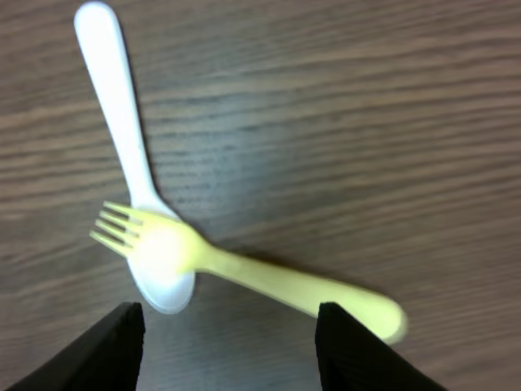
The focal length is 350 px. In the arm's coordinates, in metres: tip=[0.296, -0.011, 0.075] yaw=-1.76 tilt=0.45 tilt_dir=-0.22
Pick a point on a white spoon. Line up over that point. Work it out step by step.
White spoon: at (165, 289)
Going straight down, the gripper lands at: (221, 268)
Error right in the image ≈ -0.027 m
Error up in the image ≈ -0.009 m
Image right, in the arm's axes = (cos(yaw), sin(yaw)) = (cos(-1.76), sin(-1.76)) = (-0.188, -0.982)
Image up, in the arm's axes = (-sin(yaw), cos(yaw)) = (0.982, -0.188)
Move = error right × image right + error up × image up = -0.027 × (-0.188, -0.982) + (-0.009) × (0.982, -0.188) = (-0.004, 0.028) m
Target = tip + move = (0.296, -0.011) + (-0.004, 0.028) = (0.292, 0.017) m
Distance to move = √((-0.004)² + 0.028²) = 0.028 m
Already lined up (within 0.02 m)? 0.028 ≥ 0.02, so no
